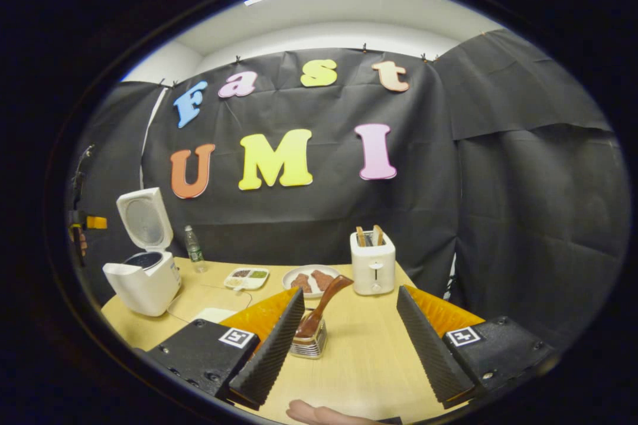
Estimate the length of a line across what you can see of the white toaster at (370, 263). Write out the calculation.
Real size ≈ 12.0 cm
Edges: (352, 263), (394, 263)
Size in pixels = 394 - 352 = 42 px
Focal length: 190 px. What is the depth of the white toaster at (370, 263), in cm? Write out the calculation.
Depth = focal length · real size / size in pixels = 190 · 12.0 / 42 = 54.3 cm
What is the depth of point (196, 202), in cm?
72.3
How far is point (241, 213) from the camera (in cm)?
79.0
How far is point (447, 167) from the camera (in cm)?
85.6
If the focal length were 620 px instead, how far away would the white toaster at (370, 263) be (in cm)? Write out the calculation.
Depth = focal length · real size / size in pixels = 620 · 12.0 / 42 = 177.1 cm
